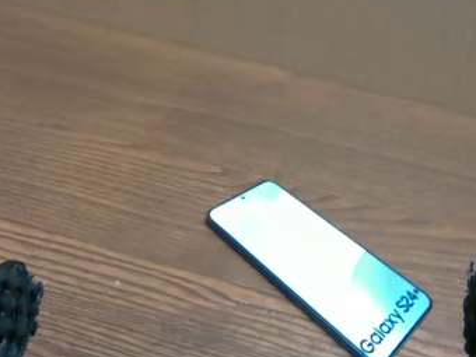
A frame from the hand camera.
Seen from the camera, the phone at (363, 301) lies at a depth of 29.7 cm.
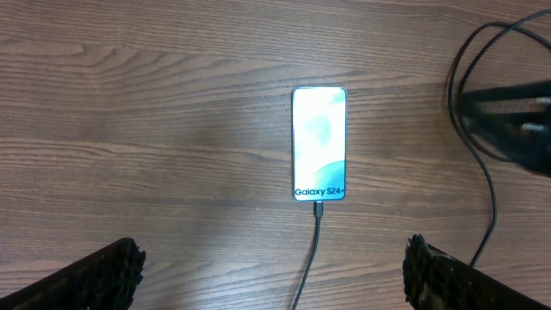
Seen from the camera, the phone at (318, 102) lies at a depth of 38.4 cm.
